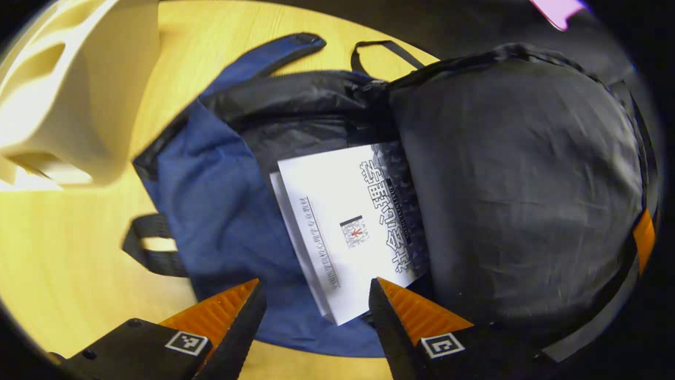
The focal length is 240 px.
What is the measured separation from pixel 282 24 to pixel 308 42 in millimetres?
79

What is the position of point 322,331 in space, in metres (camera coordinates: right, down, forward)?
(-0.013, 0.159, 0.191)

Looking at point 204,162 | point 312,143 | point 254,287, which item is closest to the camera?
point 254,287

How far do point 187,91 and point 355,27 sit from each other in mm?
346

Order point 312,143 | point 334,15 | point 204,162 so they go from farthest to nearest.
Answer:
point 334,15
point 312,143
point 204,162

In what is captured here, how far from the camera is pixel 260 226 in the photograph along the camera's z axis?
7.27 inches

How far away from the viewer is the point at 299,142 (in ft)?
0.711

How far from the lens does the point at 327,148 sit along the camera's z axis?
0.227 m

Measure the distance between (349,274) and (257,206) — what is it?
0.101 m

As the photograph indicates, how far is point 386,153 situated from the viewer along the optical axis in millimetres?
222

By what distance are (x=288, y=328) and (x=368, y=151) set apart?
0.668 ft

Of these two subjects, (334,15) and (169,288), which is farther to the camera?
(334,15)

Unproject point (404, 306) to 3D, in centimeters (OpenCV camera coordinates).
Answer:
(3.6, 6.9, 10.5)

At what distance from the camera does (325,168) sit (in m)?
0.186

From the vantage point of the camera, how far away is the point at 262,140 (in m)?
0.201

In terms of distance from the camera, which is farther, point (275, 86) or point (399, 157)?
point (399, 157)

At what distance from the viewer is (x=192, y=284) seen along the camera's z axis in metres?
0.149

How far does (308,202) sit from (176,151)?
0.117 metres

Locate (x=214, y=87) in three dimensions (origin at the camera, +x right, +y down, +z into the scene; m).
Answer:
(-0.130, -0.126, 0.202)

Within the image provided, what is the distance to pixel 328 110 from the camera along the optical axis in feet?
0.691

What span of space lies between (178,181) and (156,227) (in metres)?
0.052

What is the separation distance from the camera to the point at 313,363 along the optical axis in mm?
185
